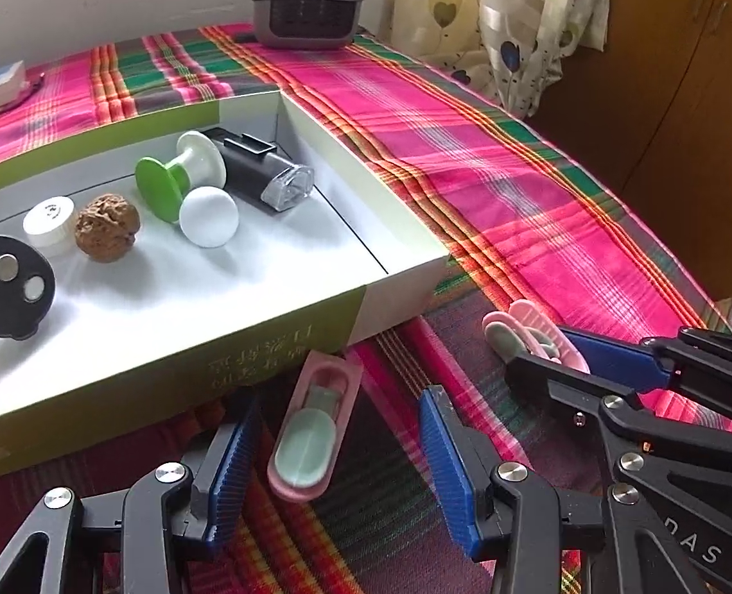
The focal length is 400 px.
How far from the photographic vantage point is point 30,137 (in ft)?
0.635

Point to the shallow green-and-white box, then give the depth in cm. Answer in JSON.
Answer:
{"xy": [276, 334], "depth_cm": 10.8}

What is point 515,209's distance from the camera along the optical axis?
0.232 m

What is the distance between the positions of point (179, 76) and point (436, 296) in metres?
0.293

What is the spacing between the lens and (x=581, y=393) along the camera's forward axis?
11.8 centimetres

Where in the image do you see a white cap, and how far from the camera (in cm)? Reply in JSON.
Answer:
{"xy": [49, 223], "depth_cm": 12.7}

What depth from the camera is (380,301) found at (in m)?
0.129

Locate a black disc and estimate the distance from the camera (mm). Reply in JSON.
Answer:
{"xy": [6, 287], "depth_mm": 104}

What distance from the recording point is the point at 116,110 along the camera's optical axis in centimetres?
22.1

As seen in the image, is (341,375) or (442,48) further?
(442,48)

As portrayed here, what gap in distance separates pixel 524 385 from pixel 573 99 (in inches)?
38.37

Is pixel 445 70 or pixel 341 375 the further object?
pixel 445 70

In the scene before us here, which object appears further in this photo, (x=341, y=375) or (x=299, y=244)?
(x=299, y=244)

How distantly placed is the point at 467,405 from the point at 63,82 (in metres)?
0.435

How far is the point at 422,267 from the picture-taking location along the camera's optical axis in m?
0.130

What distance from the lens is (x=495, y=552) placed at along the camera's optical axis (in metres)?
0.063

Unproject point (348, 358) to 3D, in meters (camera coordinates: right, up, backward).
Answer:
(-0.006, -0.022, -0.143)

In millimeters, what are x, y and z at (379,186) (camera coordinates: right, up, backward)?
(6, 45, -156)

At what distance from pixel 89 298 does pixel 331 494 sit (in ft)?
0.392

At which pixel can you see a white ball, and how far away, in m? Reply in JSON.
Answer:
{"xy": [210, 217], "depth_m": 0.150}

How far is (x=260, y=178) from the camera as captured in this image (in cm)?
17.1

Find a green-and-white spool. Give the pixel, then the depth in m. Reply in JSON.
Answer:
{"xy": [180, 174], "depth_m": 0.154}

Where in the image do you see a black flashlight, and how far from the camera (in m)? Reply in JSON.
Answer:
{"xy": [263, 174], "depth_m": 0.170}
